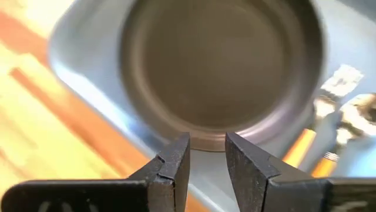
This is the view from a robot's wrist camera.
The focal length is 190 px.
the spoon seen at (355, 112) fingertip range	0.231 metres
